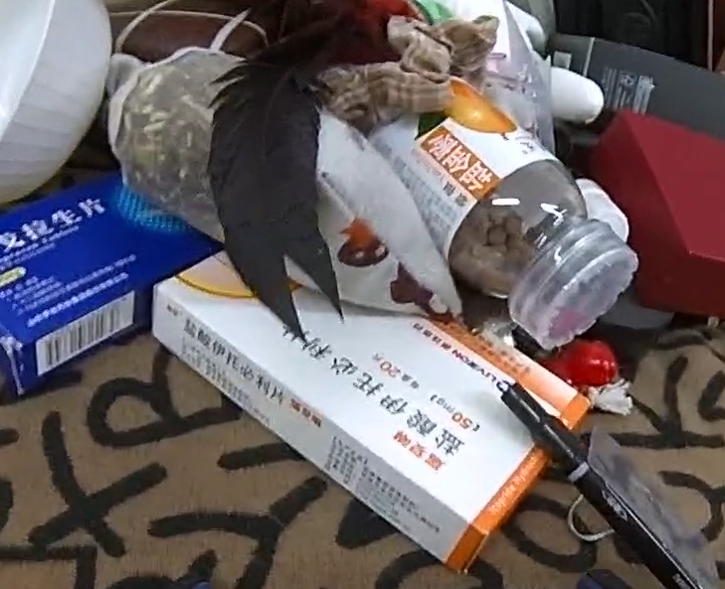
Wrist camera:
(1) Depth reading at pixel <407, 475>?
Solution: Approx. 17.6 centimetres.
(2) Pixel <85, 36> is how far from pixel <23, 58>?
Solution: Approx. 5.7 centimetres.
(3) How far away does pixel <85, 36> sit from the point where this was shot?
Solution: Approx. 21.7 centimetres.
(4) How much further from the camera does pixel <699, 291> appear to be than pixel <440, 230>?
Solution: Approx. 4.7 centimetres.
